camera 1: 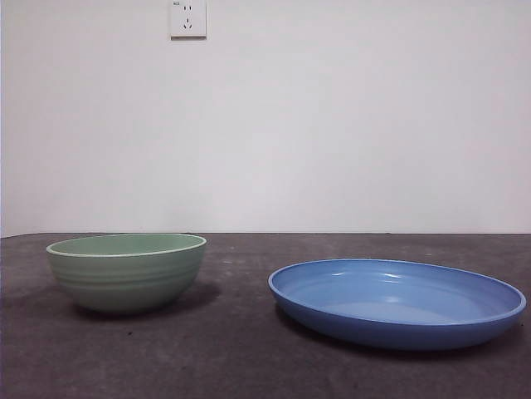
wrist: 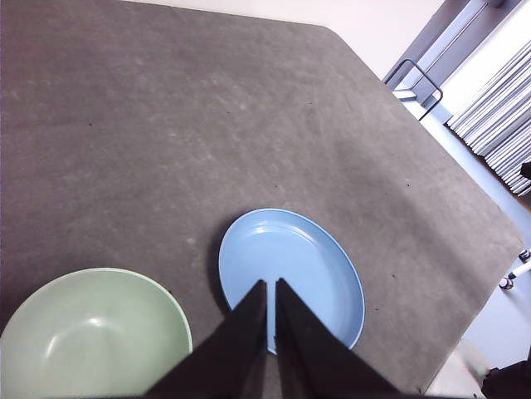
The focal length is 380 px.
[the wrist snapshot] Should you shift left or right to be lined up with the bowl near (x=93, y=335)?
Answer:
Left.
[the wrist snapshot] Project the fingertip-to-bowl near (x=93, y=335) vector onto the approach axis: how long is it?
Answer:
16.4 cm.
